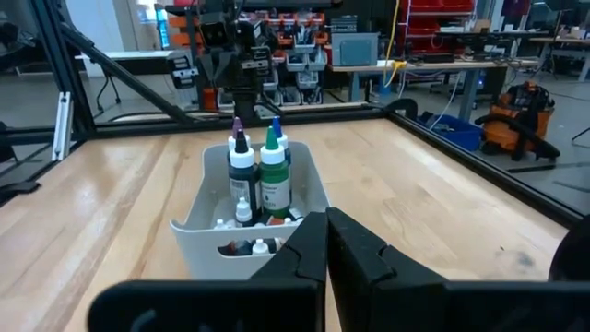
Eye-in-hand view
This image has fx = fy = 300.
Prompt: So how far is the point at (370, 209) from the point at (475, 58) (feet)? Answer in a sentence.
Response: Taking depth into account, the point at (370, 209) and the point at (475, 58) are 9.7 ft apart.

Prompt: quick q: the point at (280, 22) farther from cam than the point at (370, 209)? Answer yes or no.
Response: yes

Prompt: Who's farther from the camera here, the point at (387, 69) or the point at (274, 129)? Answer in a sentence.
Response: Measured from the camera, the farther of the point at (387, 69) and the point at (274, 129) is the point at (387, 69).

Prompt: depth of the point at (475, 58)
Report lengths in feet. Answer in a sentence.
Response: The estimated depth of the point at (475, 58) from the camera is 8.9 ft.

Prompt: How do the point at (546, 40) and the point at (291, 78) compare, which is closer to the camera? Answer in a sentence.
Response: Depth-wise, of the point at (546, 40) and the point at (291, 78), the nearer is the point at (291, 78).

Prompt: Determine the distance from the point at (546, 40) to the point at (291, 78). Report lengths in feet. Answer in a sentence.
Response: The point at (291, 78) lies at a distance from the point at (546, 40) of about 13.7 ft.

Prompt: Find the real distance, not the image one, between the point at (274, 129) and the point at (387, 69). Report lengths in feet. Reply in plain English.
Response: Straight-line distance, the point at (274, 129) to the point at (387, 69): 7.1 ft.

